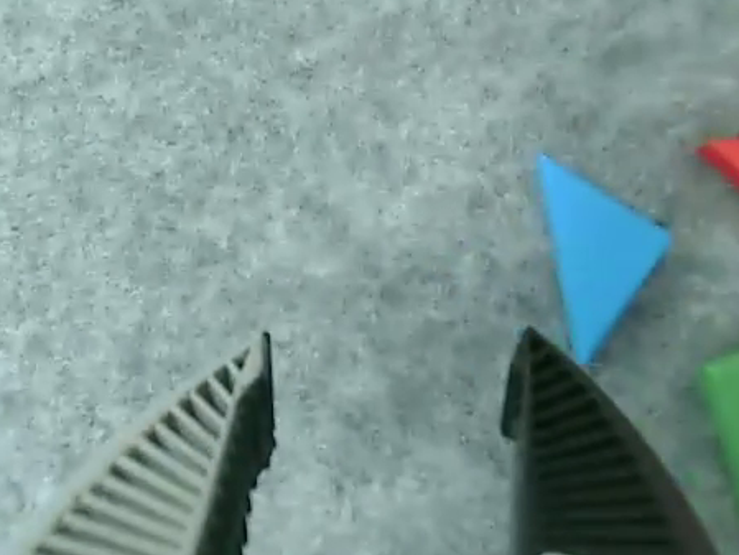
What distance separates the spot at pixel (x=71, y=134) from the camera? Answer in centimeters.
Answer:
16.9
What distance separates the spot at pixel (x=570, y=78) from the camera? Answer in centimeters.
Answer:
16.8
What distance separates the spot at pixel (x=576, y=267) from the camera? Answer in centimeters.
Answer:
15.7
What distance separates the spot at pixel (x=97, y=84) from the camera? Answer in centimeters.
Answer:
17.0
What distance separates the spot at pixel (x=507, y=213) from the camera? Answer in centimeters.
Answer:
16.4
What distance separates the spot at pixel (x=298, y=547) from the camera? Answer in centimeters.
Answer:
15.9
